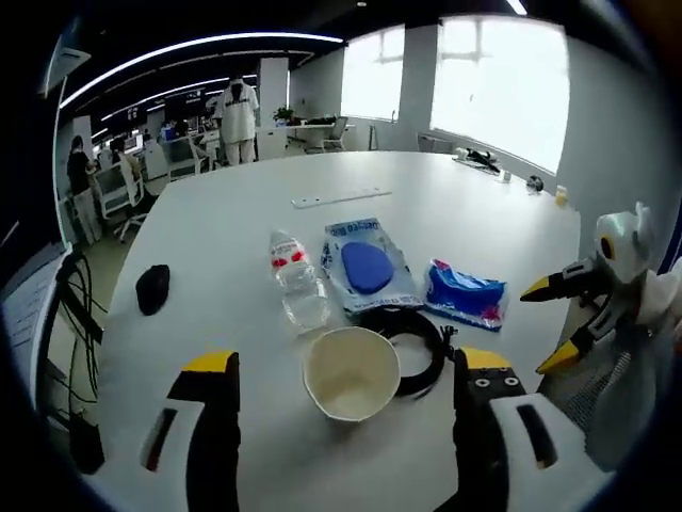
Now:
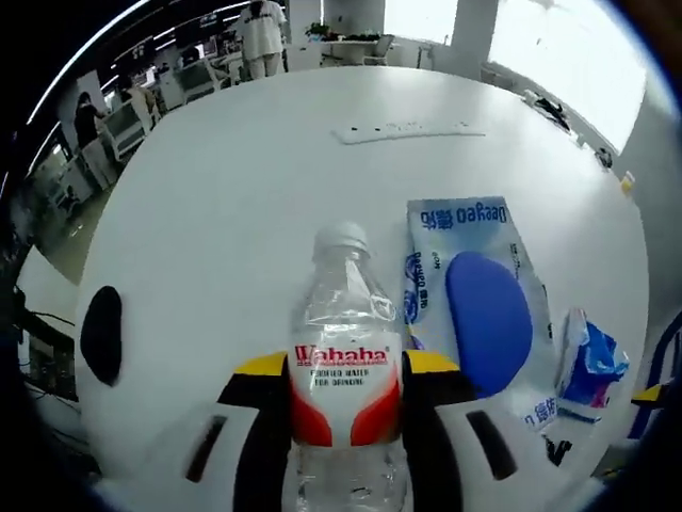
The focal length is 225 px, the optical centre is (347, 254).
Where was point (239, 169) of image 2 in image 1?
[242, 220]
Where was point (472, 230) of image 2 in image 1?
[357, 234]
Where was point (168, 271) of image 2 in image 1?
[207, 261]
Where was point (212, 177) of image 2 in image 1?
[226, 224]
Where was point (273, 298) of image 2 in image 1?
[265, 265]
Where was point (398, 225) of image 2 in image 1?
[322, 239]
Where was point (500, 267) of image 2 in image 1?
[371, 245]
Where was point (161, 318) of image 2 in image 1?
[202, 278]
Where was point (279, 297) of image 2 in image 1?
[267, 264]
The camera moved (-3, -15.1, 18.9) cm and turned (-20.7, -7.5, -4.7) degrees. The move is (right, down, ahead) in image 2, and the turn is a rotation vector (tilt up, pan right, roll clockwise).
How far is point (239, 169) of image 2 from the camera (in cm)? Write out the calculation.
In image 1: (242, 220)
Lens distortion: too large to triangulate
Estimated depth ≈ 24.0 cm
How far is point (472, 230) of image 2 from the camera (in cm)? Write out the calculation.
In image 1: (357, 234)
Lens distortion: too large to triangulate
Estimated depth ≈ 16.9 cm
